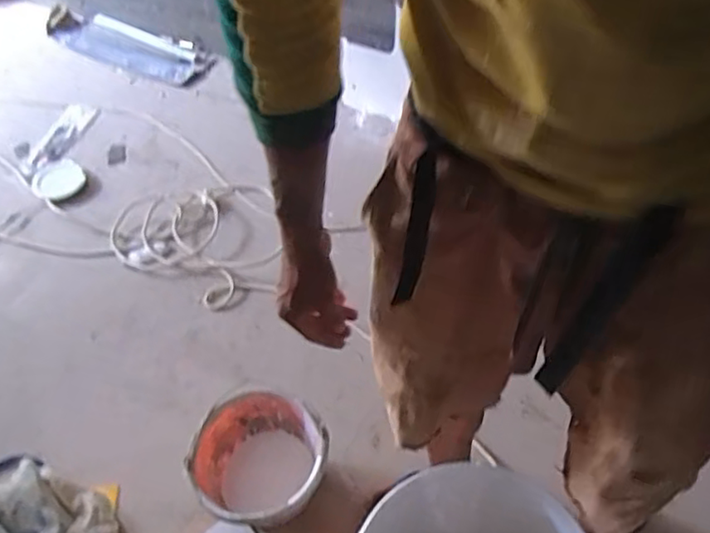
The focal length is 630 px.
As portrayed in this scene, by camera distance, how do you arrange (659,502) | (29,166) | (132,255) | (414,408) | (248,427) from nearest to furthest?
(659,502) → (414,408) → (248,427) → (132,255) → (29,166)

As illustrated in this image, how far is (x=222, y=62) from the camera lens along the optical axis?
2094mm

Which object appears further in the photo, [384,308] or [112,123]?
[112,123]

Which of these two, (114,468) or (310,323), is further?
(114,468)

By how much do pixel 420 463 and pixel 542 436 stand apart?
0.25m

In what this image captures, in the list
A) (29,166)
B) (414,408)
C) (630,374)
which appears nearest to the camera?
(630,374)

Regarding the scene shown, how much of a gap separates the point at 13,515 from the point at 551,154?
1.21m

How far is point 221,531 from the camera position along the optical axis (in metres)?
1.16

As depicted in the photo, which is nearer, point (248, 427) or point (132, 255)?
point (248, 427)

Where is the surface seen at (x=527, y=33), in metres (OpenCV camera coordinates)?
(0.081, -0.107, 0.292)

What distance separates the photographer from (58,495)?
3.925ft

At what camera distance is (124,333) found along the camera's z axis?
1481 mm

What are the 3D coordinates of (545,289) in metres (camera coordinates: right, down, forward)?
(0.156, 0.019, 0.499)

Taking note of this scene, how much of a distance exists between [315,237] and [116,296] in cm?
108.2

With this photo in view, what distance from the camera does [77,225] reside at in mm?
1705

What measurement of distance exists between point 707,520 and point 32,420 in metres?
1.35

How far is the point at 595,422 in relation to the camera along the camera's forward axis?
602 millimetres

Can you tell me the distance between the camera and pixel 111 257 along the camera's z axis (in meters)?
1.62

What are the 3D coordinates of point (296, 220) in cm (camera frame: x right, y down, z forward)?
(-5.1, -4.0, 58.1)

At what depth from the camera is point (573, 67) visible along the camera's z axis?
301 millimetres

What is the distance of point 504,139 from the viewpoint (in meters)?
0.41

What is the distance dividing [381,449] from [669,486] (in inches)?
28.65

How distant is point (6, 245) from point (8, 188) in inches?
8.92
